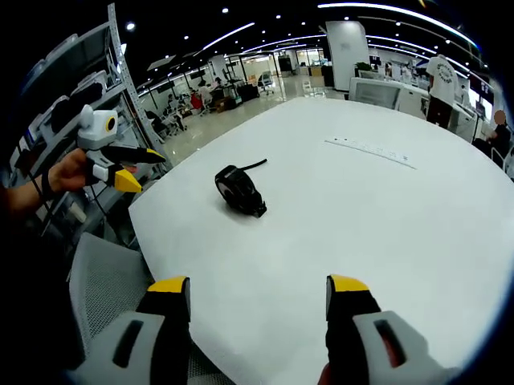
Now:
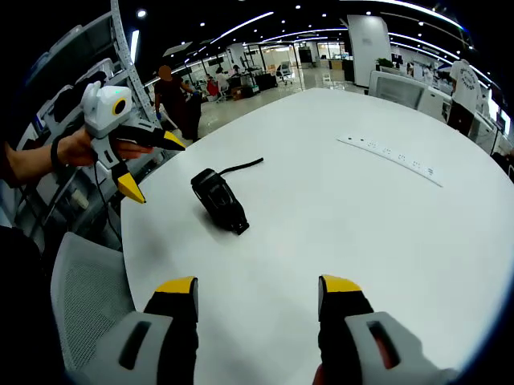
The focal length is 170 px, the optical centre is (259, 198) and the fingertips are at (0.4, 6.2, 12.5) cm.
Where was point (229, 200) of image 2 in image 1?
[251, 189]
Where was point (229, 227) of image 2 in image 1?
[250, 211]
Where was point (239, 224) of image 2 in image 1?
[259, 208]
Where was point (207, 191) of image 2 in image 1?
[234, 181]
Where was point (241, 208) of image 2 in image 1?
[260, 195]
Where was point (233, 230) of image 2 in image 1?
[254, 213]
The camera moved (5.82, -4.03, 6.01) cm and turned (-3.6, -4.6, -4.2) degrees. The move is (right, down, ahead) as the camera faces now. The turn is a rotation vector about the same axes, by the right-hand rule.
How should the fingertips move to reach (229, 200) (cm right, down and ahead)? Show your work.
Match in image 1: (251, 189)
Lens distortion: small
Without the rotation = (251, 189) rotated by (3.6, 4.6, 4.2) degrees = (266, 178)
Disparity in x = 266 - 229 = 37 px
Pixels from centre = 266 - 259 = 7 px
Depth = (focal length × move right - pixels from centre × move ahead) / disparity = (170 × 5.82 - 7 × 6.01) / 37 = (989.4 - 42.07) / 37 = 947.33 / 37 = 25.6 cm
Right of the camera = (x - centre x) × depth / focal length = (229 - 259) × 25.6 / 170 = -4.5 cm
Down from the camera = (y - centre y) × depth / focal length = (200 - 198) × 25.6 / 170 = 0.3 cm
Offset = (right, down, depth) - fingertips = (-4.5, 0.3, 25.6) - (0.4, 6.2, 12.5) = (-4.9, -5.9, 13.1) cm
Would the fingertips close on that exact spot? no
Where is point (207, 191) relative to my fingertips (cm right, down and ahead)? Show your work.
Match in image 1: (234, 181)
Lens distortion: small
Without the rotation = (234, 181) rotated by (3.6, 4.6, 4.2) degrees = (249, 169)
Disparity in x = 249 - 207 = 42 px
Pixels from centre = 249 - 259 = -10 px
Depth = (focal length × move right - pixels from centre × move ahead) / disparity = (170 × 5.82 - (-10) × 6.01) / 42 = (989.4 - (-60.1)) / 42 = 1049.5 / 42 = 25.0 cm
Right of the camera ≈ -7.9 cm
Down from the camera ≈ -1.1 cm
Offset = (right, down, depth) - fingertips = (-7.9, -1.1, 25.0) - (0.4, 6.2, 12.5) = (-8.3, -7.3, 12.5) cm
Would the fingertips close on that exact spot? no
